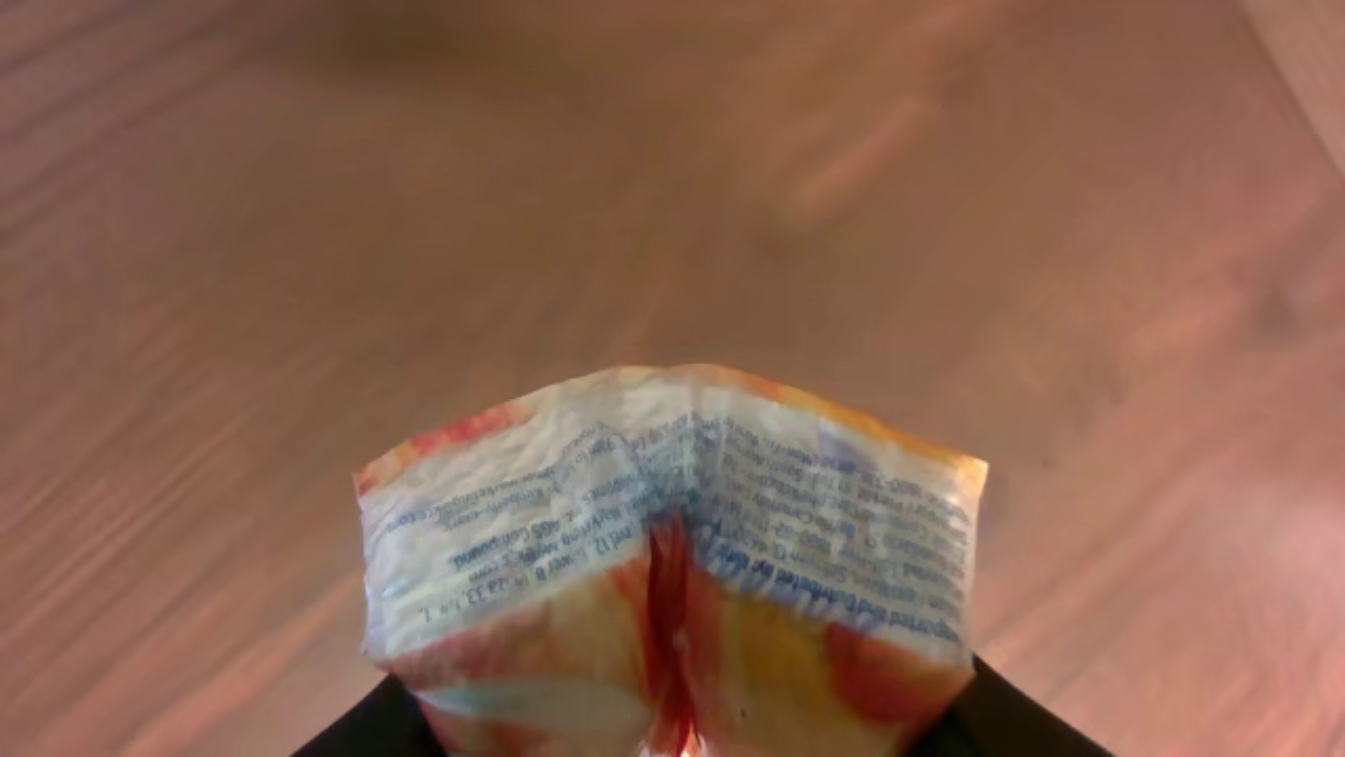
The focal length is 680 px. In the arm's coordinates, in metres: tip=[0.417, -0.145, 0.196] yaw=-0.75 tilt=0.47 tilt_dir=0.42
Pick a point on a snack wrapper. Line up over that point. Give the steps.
Snack wrapper: pixel (669, 547)
Going straight down, the gripper lands at: (665, 626)
Offset right in the image ≈ -0.004 m
Offset up in the image ≈ 0.017 m
Image right, in the arm's axes = (cos(yaw), sin(yaw)) = (cos(-0.75), sin(-0.75)) = (0.732, -0.682)
Image up, in the arm's axes = (-sin(yaw), cos(yaw)) = (0.682, 0.732)
Move = offset right · image right + offset up · image up = -0.004 · (0.732, -0.682) + 0.017 · (0.682, 0.732) = (0.009, 0.015) m
New position = tip + move = (0.417, -0.145) + (0.009, 0.015) = (0.426, -0.130) m
Length of the move = √(0.009² + 0.015²) = 0.017 m
Lined up before moving (within 0.02 m)? 0.017 < 0.02, so yes
